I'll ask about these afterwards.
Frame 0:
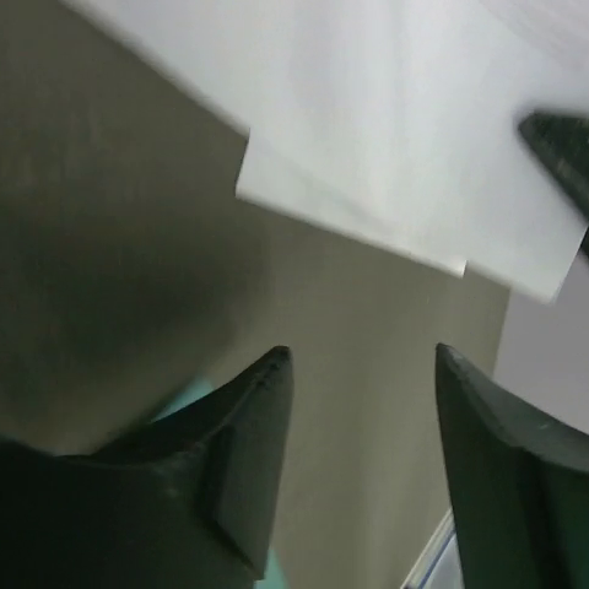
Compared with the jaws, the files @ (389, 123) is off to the right.
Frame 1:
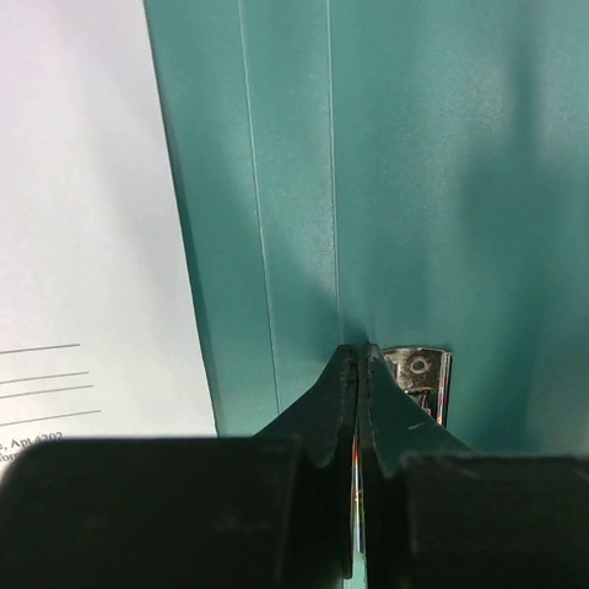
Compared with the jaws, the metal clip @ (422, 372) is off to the right.
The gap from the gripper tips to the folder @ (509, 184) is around 69 mm.
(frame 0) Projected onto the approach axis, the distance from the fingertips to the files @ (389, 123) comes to 89 mm.
